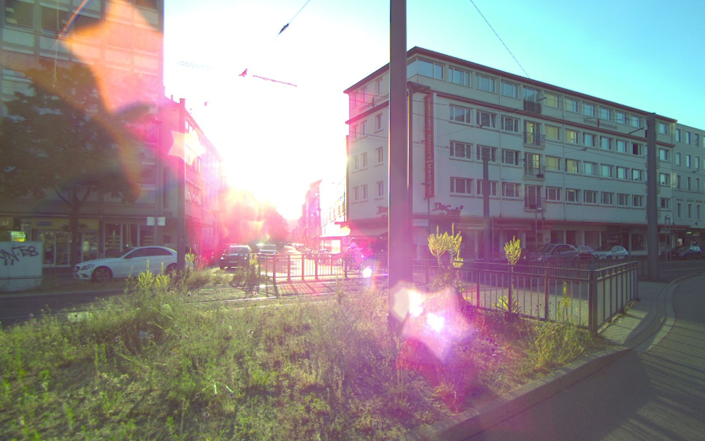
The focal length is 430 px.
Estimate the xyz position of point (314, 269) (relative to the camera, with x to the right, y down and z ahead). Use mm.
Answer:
(-1558, 1919, 17268)

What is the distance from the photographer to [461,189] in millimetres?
35636

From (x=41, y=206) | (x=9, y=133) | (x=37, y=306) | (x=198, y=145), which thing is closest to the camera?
(x=37, y=306)

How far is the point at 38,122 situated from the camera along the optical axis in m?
21.3

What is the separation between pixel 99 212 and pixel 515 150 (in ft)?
111

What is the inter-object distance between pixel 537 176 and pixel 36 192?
38456 mm

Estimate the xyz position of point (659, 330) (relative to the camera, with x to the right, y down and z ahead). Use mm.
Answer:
(4656, 1607, 6629)

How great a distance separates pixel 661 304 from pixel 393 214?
7.15 metres

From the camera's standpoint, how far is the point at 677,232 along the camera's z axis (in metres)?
58.4

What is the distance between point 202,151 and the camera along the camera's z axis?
152 ft

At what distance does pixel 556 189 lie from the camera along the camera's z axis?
4253 cm

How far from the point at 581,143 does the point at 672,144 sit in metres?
19.3

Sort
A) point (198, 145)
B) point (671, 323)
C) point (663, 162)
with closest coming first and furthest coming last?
point (671, 323)
point (198, 145)
point (663, 162)

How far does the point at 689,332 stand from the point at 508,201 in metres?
33.2

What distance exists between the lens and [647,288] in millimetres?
12569

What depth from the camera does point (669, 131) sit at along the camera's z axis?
178 ft

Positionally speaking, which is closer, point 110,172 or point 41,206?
point 110,172

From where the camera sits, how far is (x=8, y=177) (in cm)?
2579

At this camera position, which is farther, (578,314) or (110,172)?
(110,172)

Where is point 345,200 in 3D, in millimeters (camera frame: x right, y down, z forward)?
(-673, -1827, 42134)

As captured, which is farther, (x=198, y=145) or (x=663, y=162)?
(x=663, y=162)

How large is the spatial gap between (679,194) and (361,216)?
4419 centimetres

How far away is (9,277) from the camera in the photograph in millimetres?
12761
